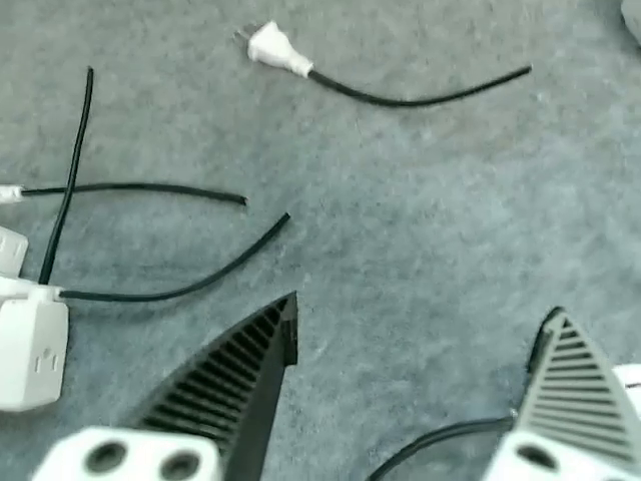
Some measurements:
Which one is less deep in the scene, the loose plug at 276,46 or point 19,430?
Point 19,430
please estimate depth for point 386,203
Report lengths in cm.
23.8 cm
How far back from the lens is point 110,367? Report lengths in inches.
8.9 in
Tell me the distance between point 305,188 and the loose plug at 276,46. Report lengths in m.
0.094 m
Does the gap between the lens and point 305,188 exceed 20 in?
No
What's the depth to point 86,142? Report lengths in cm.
27.5 cm
